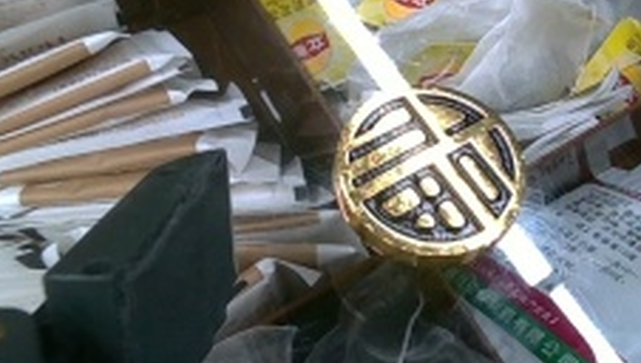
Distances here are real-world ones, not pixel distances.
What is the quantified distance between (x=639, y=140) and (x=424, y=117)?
0.11 metres

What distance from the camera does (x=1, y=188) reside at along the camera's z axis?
14.7cm

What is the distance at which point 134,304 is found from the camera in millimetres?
67

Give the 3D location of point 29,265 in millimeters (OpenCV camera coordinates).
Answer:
(-55, 16, 127)

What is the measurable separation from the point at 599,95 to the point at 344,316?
0.275 feet

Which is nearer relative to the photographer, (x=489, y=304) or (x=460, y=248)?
(x=460, y=248)

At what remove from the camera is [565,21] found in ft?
0.52

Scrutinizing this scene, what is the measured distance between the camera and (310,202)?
0.14 meters

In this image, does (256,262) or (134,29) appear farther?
(134,29)

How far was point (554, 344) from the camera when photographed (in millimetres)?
132

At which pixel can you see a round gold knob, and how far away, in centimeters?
[432,174], 10.2 centimeters

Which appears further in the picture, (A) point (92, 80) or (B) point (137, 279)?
(A) point (92, 80)

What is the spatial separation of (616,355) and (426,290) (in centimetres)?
4.4

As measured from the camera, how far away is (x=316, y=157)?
14.9 centimetres

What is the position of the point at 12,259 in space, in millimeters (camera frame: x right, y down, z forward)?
(-59, 15, 128)

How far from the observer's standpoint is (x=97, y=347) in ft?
0.22

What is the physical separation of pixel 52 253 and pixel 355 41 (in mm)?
93

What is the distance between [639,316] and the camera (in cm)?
13.3
